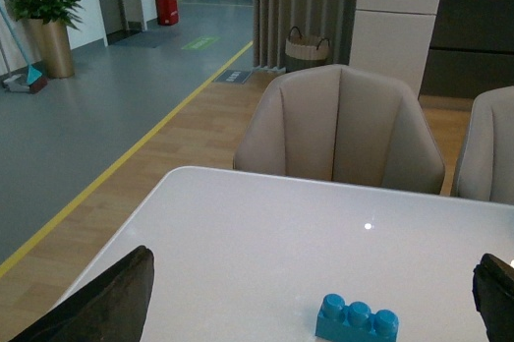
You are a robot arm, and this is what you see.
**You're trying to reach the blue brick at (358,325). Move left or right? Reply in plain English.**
In the photo, the blue brick at (358,325) is found to the right of the gripper.

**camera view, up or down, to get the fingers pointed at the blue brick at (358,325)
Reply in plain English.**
Going by the hand-eye camera, the hand must shift toward the blue brick at (358,325) down.

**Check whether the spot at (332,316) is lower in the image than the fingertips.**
Yes.

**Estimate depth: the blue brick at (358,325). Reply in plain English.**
Along the camera's viewing axis, the blue brick at (358,325) is 448mm out.

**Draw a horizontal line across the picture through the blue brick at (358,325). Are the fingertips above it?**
Yes.

